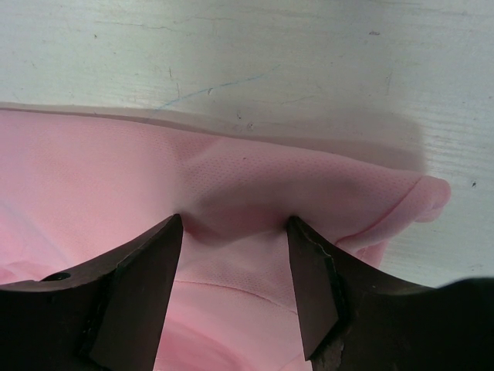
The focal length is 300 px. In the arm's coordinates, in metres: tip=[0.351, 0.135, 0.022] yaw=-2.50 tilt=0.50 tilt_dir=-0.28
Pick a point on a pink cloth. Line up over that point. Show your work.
Pink cloth: at (86, 183)
Spot straight below the gripper: (234, 223)
Offset right in the picture ~ -0.083 m
Offset up in the picture ~ 0.011 m
Picture right, in the arm's axes = (cos(yaw), sin(yaw)) = (cos(-2.50), sin(-2.50)) = (-0.801, -0.598)
Picture up, in the arm's axes = (-sin(yaw), cos(yaw)) = (0.598, -0.801)
Move = offset right * picture right + offset up * picture up = -0.083 * (-0.801, -0.598) + 0.011 * (0.598, -0.801) = (0.073, 0.041) m
New position = tip + move = (0.351, 0.135) + (0.073, 0.041) = (0.424, 0.176) m
Distance to move = sqrt(0.073**2 + 0.041**2) = 0.084 m
Lined up to begin with (within 0.02 m)? 0.084 >= 0.02, so no
